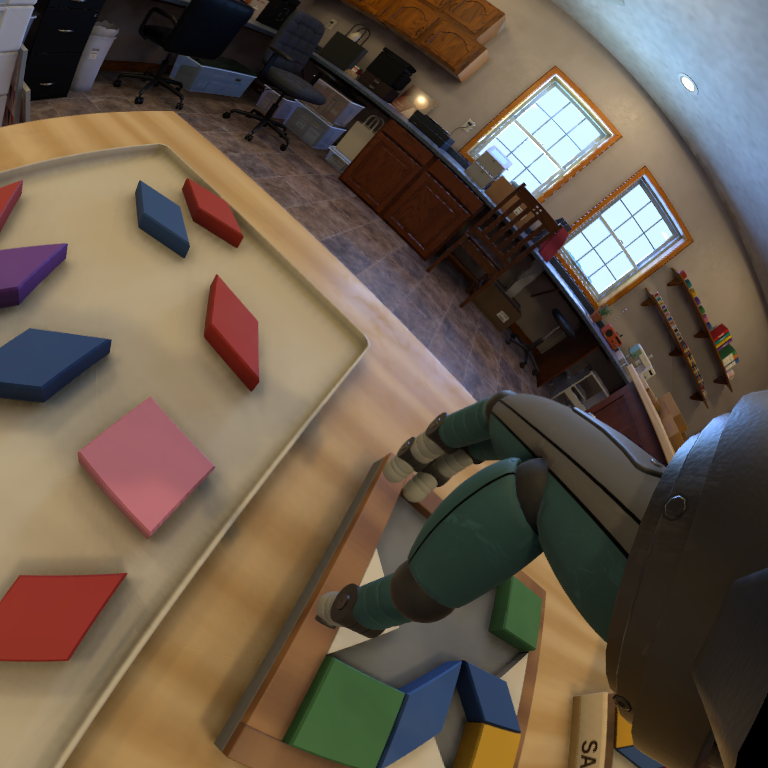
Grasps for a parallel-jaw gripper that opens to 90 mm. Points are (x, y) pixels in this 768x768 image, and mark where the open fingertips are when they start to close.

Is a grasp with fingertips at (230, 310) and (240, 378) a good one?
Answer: No

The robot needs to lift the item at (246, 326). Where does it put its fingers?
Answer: [[186, 357], [258, 310]]

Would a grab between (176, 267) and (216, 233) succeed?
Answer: No

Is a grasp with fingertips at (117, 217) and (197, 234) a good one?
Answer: Yes

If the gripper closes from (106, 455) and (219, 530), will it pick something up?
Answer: No

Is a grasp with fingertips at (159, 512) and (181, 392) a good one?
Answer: No

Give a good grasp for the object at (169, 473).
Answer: [[100, 416], [195, 521]]

